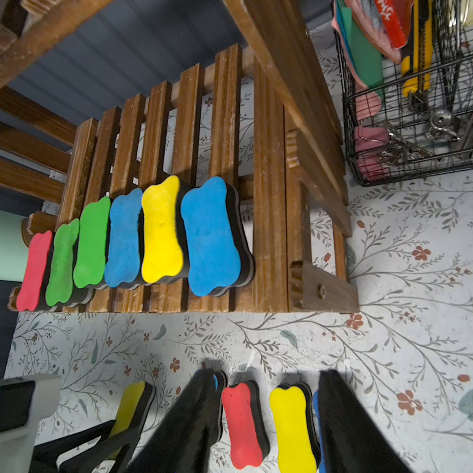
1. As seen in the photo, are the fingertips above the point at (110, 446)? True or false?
True.
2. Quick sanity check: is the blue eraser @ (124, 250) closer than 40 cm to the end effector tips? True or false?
true
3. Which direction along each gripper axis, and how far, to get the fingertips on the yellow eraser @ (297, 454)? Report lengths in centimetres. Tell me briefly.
About 2.7 cm right, 20.0 cm down and 7.5 cm forward.
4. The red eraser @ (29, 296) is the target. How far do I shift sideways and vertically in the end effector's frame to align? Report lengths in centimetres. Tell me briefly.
Shift 22.4 cm left and 7.3 cm down.
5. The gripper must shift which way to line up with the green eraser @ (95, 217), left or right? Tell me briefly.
That's left.
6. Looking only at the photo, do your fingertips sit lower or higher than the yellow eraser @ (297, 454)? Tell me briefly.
In the photo, the fingertips appear higher than the yellow eraser @ (297, 454).
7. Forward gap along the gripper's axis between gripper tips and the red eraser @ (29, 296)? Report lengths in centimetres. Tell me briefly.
13.2 cm in the pointing direction.
